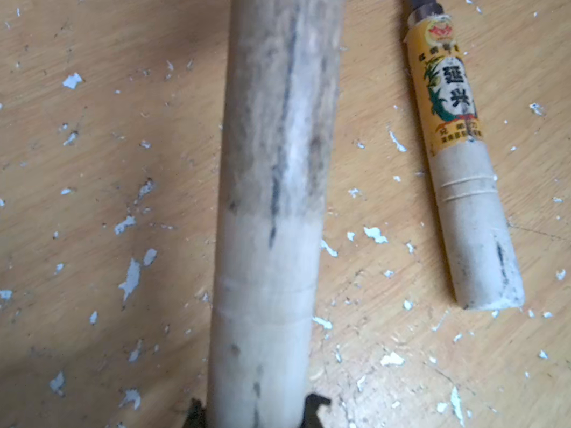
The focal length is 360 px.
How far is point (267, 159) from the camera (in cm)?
7.1
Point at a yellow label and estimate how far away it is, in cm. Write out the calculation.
Position in the image: (445, 104)
Endpoints: (425, 19), (455, 144)
Apparent size = √((455 - 425)² + (144 - 19)²) = 129 px
True size ≈ 6.1 cm
Depth = focal length × true size / apparent size = 360 × 6.1 / 129 = 17.0 cm
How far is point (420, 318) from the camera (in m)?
0.16
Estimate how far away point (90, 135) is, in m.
0.15
